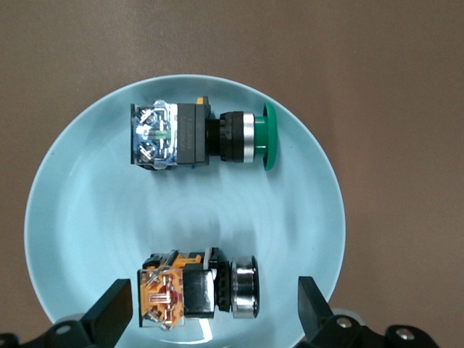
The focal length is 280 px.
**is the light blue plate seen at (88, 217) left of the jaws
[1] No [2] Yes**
2

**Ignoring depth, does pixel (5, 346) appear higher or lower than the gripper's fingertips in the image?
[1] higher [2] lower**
2

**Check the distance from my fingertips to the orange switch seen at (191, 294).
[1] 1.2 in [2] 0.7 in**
2

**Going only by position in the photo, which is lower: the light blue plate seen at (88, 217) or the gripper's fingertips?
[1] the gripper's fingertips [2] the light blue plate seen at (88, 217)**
1

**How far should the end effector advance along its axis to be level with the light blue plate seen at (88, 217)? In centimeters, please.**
1.3 cm

